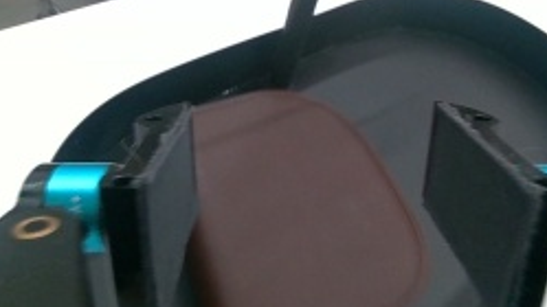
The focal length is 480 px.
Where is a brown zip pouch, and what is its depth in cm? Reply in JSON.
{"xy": [306, 246], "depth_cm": 16.2}
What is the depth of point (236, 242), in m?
0.159
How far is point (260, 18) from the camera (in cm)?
32.5
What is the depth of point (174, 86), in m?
0.213
